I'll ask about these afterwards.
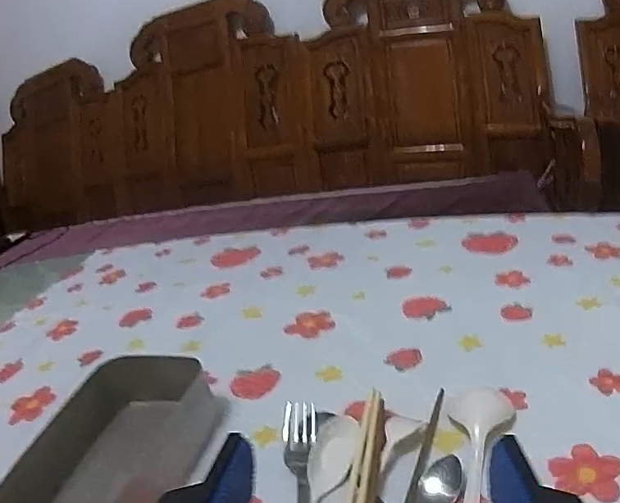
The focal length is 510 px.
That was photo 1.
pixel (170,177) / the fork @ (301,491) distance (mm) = 1480
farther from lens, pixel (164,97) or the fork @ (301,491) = pixel (164,97)
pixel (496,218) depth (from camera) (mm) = 756
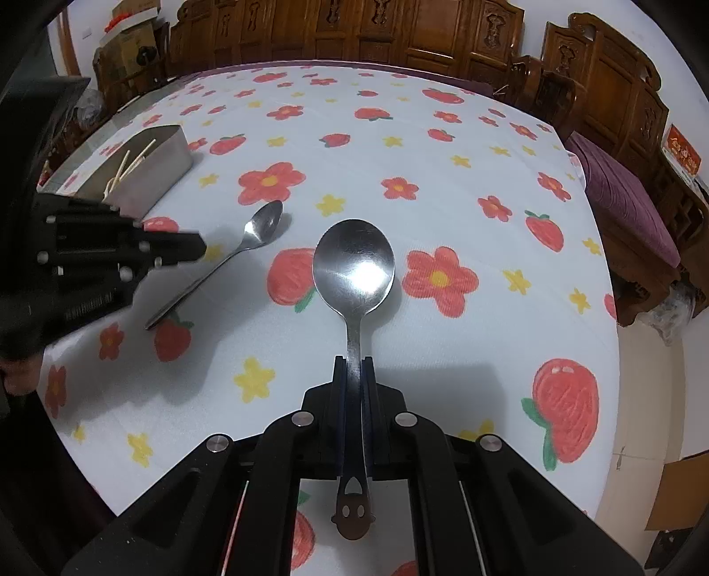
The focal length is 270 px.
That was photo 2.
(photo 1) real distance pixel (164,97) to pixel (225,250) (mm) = 1029
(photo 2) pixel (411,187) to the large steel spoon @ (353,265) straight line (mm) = 140
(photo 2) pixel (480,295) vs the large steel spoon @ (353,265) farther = pixel (480,295)
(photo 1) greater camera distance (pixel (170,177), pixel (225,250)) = pixel (170,177)
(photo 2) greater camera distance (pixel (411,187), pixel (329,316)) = pixel (411,187)
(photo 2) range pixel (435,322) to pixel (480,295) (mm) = 45
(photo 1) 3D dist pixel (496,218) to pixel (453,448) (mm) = 496
